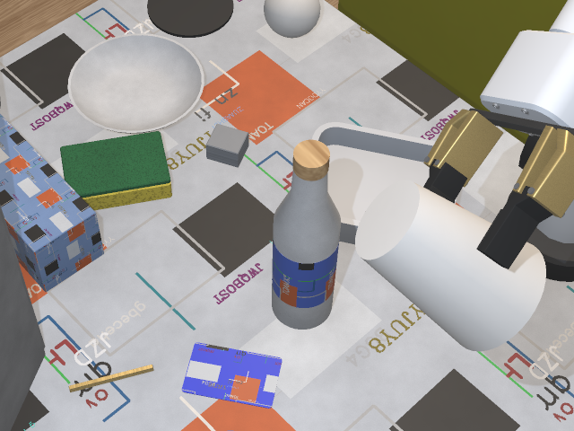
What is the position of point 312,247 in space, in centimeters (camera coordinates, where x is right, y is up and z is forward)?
(2.2, -2.8, 93.5)

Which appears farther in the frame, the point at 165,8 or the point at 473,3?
the point at 473,3

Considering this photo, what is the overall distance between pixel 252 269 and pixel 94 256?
0.16 m

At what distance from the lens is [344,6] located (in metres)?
1.74

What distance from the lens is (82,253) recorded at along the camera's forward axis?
106.5 cm

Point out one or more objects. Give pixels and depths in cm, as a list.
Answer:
- sponge (117, 170): 111.8 cm

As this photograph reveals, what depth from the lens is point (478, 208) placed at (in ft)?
3.74

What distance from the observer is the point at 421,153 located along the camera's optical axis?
1.16 m

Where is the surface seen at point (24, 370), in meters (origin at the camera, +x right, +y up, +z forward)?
(-0.238, -0.140, 0.978)

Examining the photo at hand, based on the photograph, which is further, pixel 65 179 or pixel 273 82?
pixel 273 82

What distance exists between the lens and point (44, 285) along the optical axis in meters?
1.05

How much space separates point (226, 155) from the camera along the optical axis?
1154 mm

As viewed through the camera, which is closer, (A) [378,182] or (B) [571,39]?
(B) [571,39]

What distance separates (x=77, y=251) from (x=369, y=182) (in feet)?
1.04

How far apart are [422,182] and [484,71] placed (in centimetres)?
47.6

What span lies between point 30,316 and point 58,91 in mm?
353

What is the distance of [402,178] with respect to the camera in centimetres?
115.7

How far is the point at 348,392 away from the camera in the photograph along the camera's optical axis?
39.66 inches
